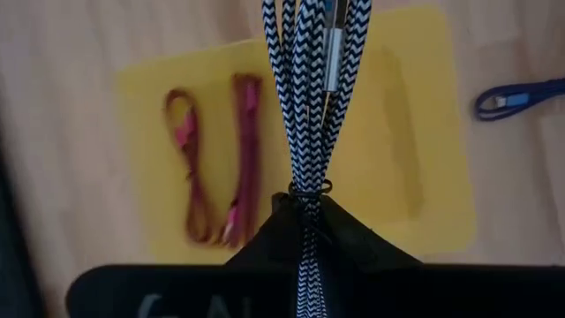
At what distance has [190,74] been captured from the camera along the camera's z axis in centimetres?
28.2

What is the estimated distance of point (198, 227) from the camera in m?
0.288

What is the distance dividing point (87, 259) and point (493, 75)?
0.449 meters

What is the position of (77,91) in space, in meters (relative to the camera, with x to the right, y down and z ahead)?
(-0.211, -0.072, 0.287)

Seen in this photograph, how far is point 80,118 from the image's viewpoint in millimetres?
289

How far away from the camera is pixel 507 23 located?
0.271 m

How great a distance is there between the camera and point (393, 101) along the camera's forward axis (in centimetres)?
27.8

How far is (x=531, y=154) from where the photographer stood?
0.277m

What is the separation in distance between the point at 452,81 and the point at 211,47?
238 mm

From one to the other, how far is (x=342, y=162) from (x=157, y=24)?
229mm

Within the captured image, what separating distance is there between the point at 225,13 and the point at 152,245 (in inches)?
9.62

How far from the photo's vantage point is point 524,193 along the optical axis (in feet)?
0.916

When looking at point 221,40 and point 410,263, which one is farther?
point 221,40

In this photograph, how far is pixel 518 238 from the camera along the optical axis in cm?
28.2

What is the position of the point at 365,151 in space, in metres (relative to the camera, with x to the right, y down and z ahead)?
(0.080, -0.010, 0.281)
